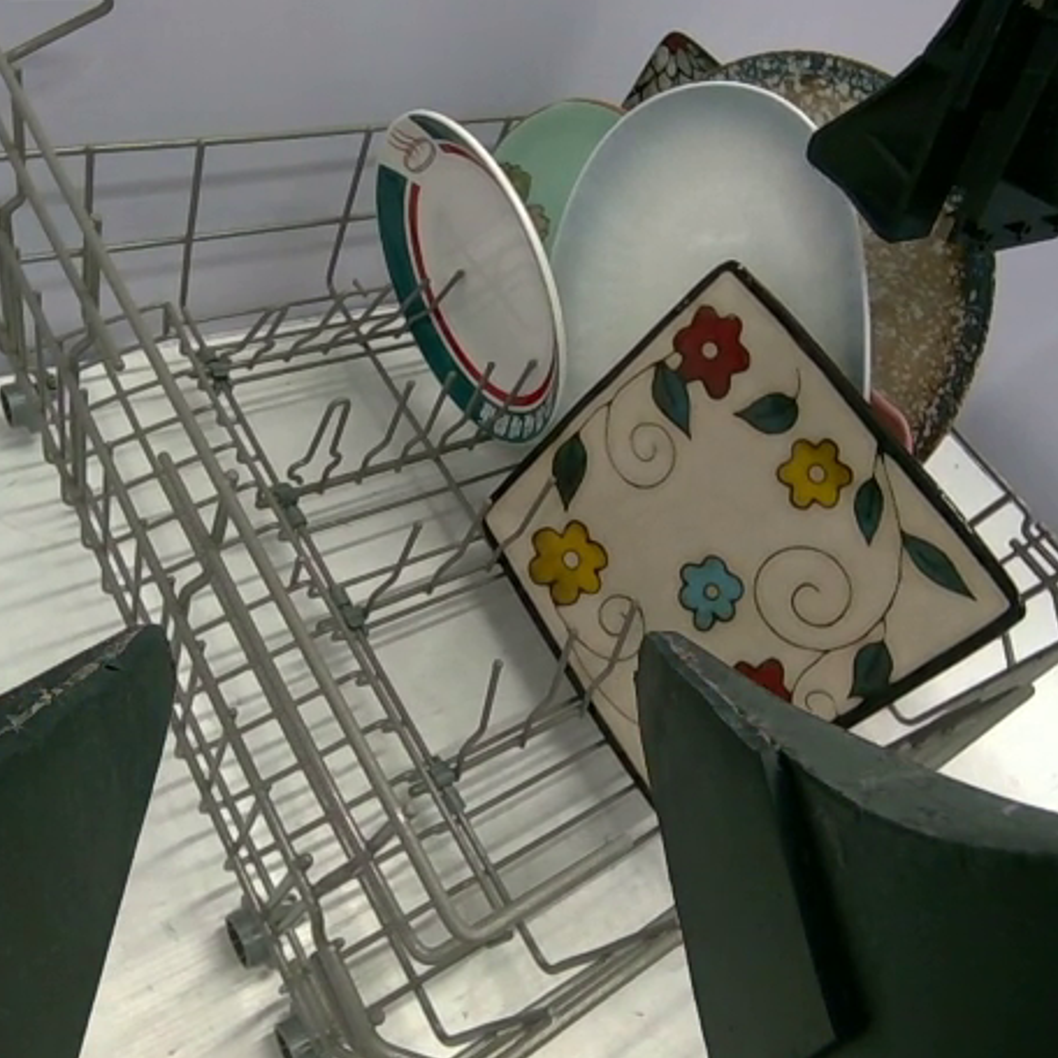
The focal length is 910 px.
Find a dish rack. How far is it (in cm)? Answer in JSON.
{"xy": [319, 562], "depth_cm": 53.1}
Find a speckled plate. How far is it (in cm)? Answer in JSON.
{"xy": [931, 288], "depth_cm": 46.6}
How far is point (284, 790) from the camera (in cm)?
46.4
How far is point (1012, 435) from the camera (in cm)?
83.5
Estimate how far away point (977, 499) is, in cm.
79.2
